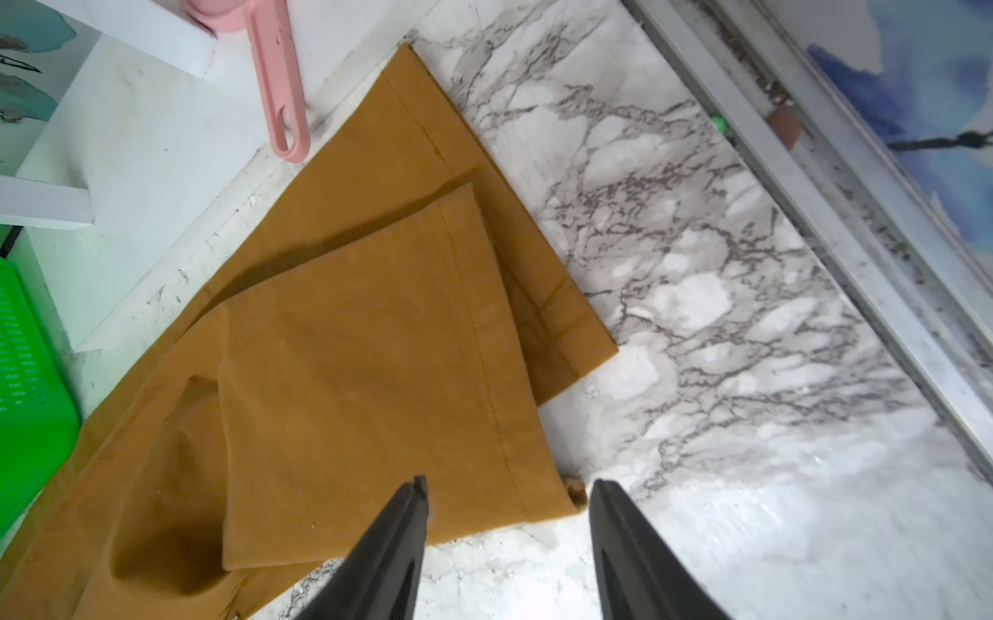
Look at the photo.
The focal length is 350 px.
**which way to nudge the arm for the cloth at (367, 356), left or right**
left

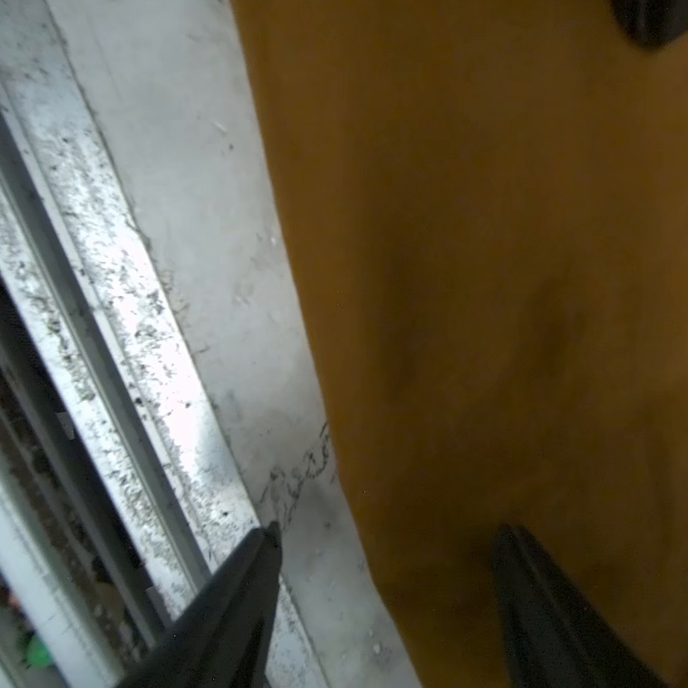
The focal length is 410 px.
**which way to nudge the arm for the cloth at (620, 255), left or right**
right

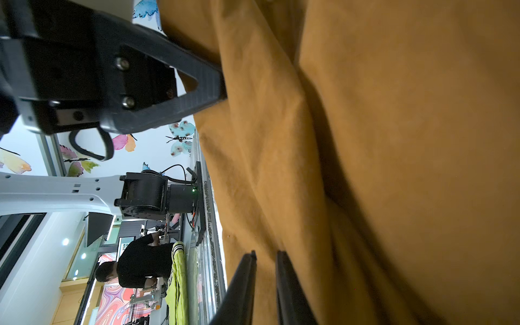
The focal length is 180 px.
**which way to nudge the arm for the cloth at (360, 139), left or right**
right

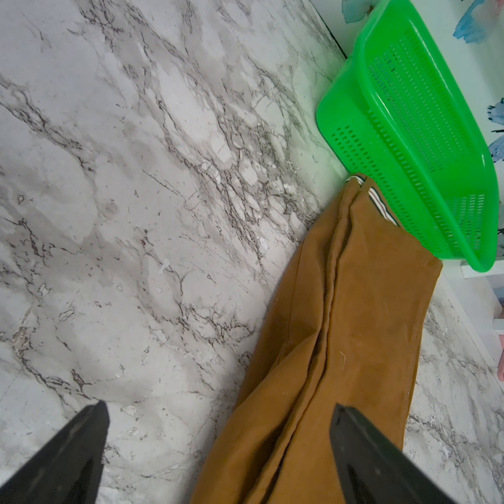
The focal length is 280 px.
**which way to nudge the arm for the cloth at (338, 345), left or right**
right

